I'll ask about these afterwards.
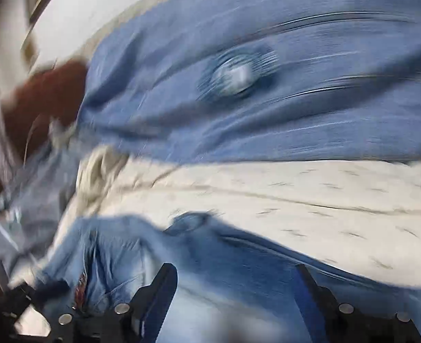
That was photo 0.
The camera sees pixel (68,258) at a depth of 24.4 cm.
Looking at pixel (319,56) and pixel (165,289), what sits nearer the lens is pixel (165,289).
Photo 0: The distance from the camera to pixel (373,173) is 24.6 cm.
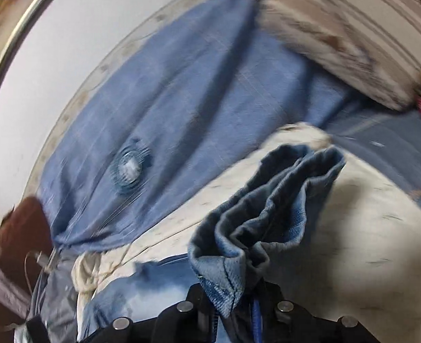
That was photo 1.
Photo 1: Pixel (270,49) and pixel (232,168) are 29.5 cm apart.
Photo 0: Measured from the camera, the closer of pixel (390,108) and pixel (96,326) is pixel (96,326).
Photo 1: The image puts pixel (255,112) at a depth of 43.2 cm.
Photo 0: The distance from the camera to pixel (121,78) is 50.1 cm.
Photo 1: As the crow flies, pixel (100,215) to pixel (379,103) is 76.1 cm.
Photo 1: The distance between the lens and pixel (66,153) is 60.7 cm.
